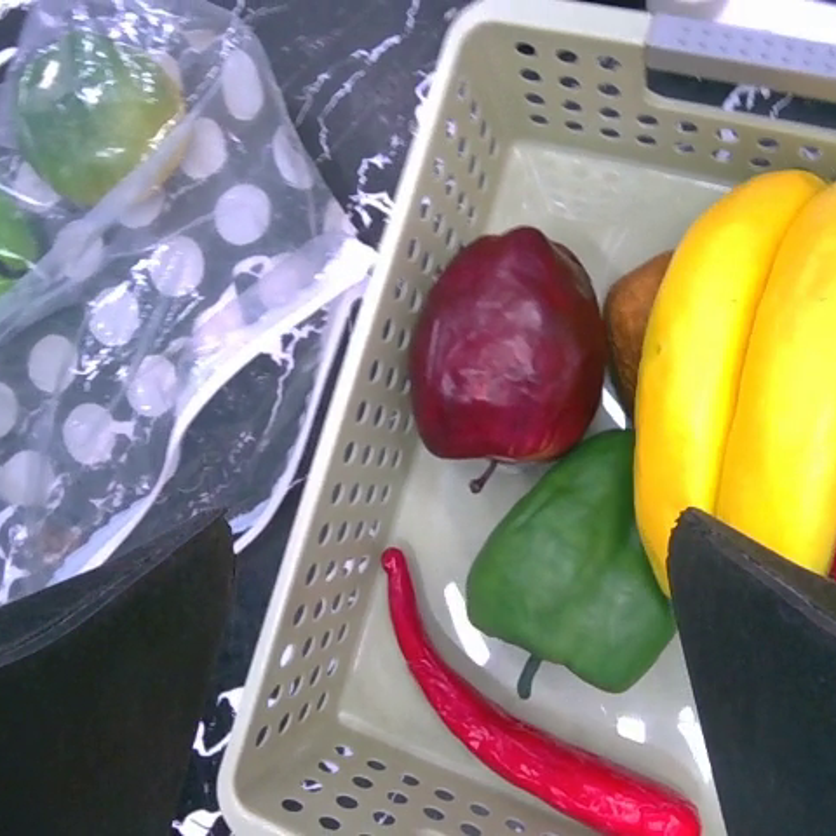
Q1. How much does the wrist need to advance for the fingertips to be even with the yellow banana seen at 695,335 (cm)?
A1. 8.4 cm from the fingertips.

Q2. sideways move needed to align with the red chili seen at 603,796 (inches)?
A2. 2.4 in to the right, more or less.

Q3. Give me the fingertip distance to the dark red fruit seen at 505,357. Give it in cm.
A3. 11.0 cm away.

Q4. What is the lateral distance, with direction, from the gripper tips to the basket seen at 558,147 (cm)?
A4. Approximately 5.3 cm to the right.

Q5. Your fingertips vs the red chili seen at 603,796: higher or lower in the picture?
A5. The fingertips are higher in the picture.

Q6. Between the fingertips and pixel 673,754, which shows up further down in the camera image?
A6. In the camera image, pixel 673,754 appears further down.

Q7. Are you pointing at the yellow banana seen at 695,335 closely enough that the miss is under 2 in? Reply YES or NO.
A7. NO.

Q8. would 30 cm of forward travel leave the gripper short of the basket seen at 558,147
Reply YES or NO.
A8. NO.

